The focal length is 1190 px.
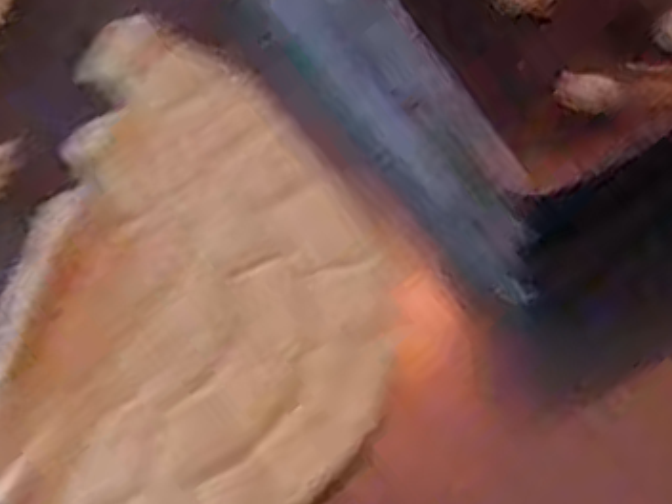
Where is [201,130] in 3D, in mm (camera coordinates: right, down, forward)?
(-84, -76, 759)

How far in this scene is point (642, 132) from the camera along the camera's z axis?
673 mm

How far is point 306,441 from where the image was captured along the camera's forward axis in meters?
0.65

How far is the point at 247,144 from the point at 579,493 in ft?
0.96

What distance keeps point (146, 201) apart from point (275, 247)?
0.09 metres

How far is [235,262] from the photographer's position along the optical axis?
27.98 inches

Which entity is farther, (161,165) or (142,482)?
(161,165)

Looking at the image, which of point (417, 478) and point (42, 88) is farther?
point (42, 88)

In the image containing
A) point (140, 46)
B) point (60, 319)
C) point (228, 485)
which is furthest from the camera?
point (140, 46)

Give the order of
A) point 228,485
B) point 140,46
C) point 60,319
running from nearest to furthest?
point 228,485 < point 60,319 < point 140,46

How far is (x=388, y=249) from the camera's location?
704 mm

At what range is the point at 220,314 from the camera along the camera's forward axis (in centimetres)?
69.8

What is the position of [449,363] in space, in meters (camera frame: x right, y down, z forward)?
(0.066, 0.065, 0.689)

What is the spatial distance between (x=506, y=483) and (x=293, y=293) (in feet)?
0.54

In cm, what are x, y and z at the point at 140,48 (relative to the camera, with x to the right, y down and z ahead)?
(-12.7, -13.3, 79.9)

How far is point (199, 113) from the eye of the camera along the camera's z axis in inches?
30.10

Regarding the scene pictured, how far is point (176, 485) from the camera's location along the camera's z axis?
65.4 centimetres

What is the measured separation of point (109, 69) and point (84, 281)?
15.3 centimetres

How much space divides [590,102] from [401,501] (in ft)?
0.83

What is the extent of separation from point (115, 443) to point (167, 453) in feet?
0.10

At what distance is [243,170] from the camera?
0.74 m

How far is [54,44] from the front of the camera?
824mm
